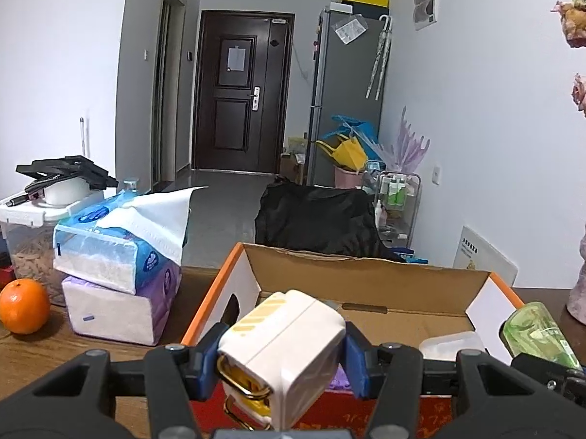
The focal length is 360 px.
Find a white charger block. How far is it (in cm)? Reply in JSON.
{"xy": [282, 350], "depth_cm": 11.6}
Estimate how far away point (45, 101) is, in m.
2.146
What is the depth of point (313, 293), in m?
0.444
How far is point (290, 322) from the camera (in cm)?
12.6
